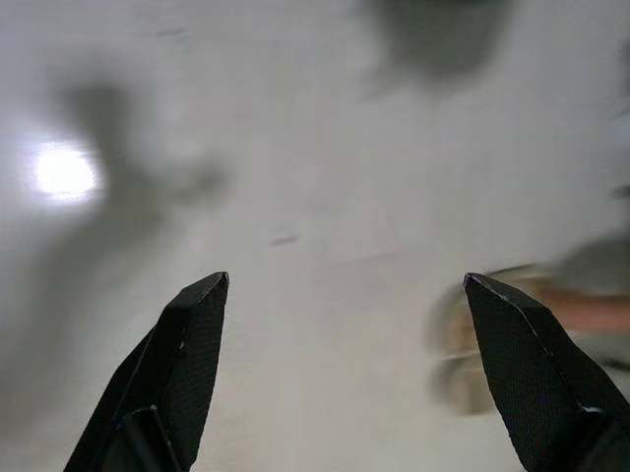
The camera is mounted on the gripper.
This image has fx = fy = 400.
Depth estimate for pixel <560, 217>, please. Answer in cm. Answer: about 85.2 centimeters
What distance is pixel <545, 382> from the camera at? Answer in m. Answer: about 0.075 meters
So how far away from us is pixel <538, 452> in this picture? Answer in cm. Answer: about 7.7 centimeters
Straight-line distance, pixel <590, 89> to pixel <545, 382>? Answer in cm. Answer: about 100.7 centimeters
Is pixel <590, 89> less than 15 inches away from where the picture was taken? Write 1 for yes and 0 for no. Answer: 0
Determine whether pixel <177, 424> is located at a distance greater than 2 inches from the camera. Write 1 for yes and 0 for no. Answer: 1
